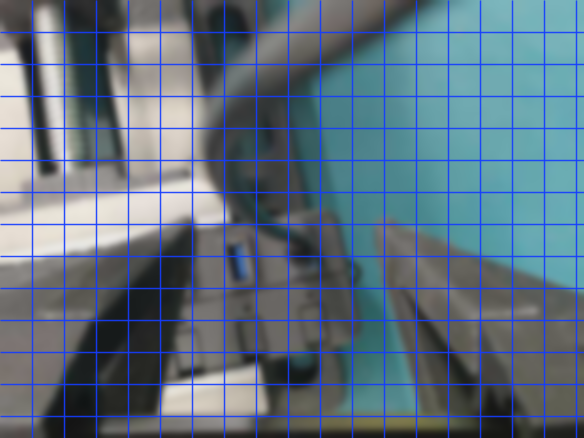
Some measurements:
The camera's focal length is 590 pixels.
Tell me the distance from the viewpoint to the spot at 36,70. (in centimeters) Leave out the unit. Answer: 23.1
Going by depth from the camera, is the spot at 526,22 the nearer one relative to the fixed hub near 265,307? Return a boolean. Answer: False
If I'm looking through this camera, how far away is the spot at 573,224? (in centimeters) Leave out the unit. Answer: 25.5
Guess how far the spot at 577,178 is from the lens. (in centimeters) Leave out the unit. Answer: 25.8
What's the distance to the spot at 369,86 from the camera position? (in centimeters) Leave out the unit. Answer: 26.0
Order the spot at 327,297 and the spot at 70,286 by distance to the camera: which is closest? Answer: spot at 70,286
